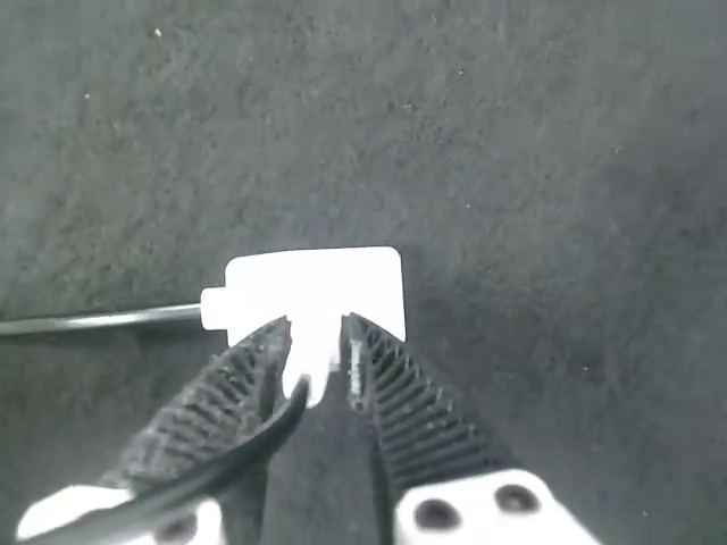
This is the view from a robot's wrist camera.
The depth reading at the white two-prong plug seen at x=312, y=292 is 0.136 meters.
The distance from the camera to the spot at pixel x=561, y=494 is 0.167 meters.
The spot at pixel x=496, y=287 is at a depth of 0.159 meters.
